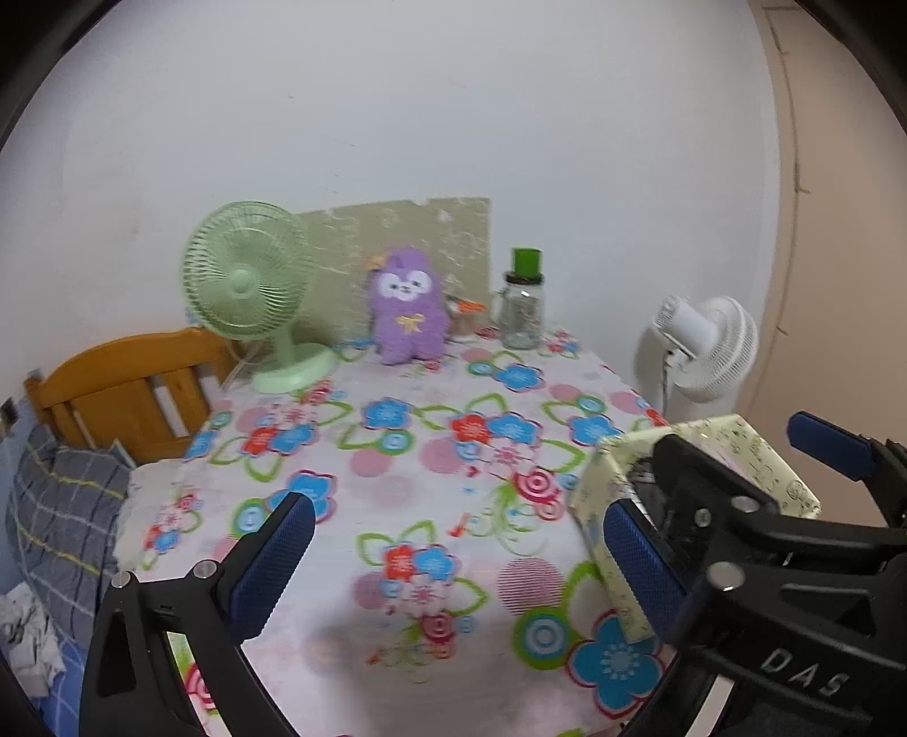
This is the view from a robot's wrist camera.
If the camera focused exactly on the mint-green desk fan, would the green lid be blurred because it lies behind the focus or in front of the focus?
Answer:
behind the focus
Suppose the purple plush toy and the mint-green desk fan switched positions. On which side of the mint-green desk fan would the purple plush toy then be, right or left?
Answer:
left
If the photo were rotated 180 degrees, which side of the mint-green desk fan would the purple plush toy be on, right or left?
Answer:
left
